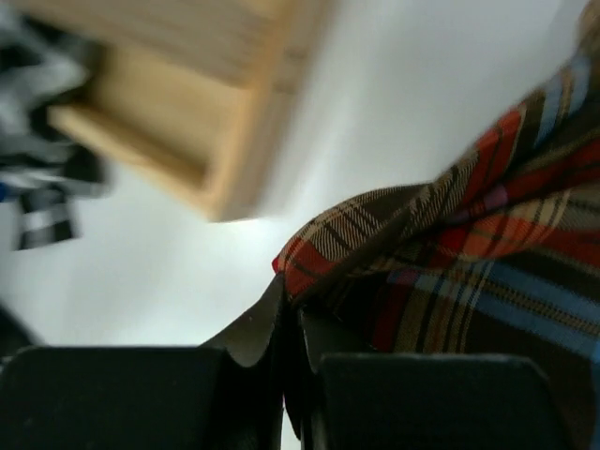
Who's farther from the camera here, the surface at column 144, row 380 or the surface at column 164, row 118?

The surface at column 164, row 118

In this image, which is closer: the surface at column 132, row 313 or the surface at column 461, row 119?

The surface at column 461, row 119

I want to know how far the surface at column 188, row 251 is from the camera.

35.1 centimeters

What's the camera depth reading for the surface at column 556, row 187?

21.3 centimeters

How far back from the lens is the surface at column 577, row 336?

21.5 centimeters

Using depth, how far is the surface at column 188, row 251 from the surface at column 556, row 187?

29.5 centimeters

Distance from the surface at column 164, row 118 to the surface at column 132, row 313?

21.0 centimeters

